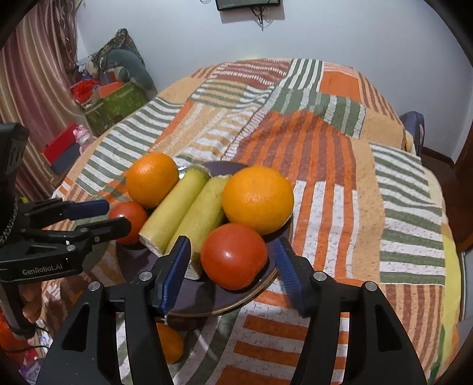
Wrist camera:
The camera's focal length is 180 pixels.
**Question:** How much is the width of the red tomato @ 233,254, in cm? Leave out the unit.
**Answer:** 4.3

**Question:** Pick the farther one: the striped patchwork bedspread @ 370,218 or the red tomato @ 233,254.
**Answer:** striped patchwork bedspread

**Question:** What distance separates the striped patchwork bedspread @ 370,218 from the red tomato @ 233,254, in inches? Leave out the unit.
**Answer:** 5.8

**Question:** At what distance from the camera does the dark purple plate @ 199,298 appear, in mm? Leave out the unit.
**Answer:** 131

